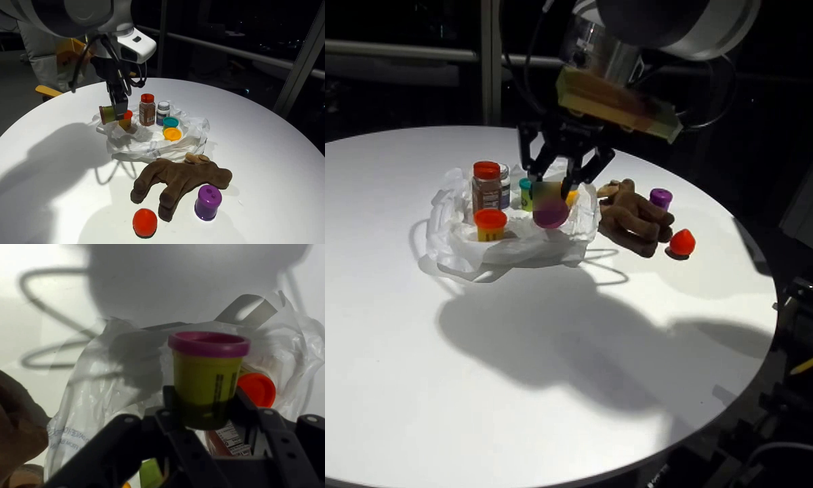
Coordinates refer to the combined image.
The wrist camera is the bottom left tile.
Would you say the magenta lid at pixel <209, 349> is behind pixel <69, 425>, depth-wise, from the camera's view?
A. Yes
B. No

B

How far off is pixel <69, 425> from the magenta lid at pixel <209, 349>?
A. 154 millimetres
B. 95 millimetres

A

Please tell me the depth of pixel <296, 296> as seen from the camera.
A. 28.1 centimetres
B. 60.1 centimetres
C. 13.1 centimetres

A

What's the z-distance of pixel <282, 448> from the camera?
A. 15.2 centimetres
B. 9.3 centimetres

B

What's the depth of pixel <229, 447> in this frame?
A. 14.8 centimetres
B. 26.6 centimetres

B

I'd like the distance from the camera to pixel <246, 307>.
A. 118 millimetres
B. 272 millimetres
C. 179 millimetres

B

